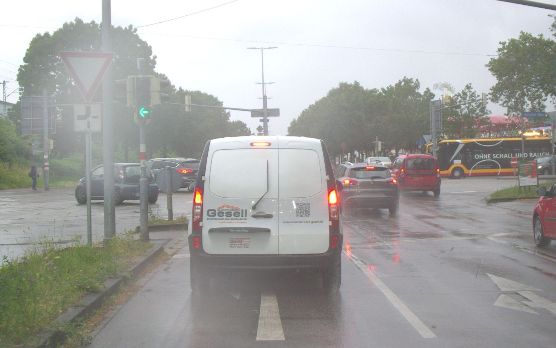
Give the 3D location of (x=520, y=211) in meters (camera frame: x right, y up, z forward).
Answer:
(7.02, -1.16, 28.47)

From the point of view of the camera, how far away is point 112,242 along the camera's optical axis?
14313 mm

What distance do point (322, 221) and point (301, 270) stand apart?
1.85 feet

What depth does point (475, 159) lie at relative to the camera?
7997 centimetres

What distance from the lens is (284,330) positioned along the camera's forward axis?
906cm

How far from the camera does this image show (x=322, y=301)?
10665 mm

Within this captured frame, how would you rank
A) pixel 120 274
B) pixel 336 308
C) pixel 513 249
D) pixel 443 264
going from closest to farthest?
pixel 336 308, pixel 120 274, pixel 443 264, pixel 513 249

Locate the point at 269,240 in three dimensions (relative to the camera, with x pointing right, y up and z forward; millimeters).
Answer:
(-74, -750, 10640)

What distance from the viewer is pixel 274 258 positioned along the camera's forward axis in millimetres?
10599

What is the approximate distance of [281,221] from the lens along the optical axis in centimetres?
1051

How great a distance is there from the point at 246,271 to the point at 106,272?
1.91 meters

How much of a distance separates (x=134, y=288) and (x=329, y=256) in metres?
2.40

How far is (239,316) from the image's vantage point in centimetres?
1051

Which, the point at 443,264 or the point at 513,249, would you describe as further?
the point at 513,249

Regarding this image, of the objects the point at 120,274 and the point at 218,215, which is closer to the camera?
the point at 218,215

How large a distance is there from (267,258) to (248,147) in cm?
120

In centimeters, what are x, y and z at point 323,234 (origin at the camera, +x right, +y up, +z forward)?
(51, -69, 1065)

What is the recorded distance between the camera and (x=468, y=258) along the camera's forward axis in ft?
50.8

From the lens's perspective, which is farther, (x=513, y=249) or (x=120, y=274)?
(x=513, y=249)

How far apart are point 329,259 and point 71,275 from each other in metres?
3.00

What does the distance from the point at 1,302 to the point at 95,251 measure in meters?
7.43

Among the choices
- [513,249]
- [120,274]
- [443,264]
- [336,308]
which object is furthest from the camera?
[513,249]

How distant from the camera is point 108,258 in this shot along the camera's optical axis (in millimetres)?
13490
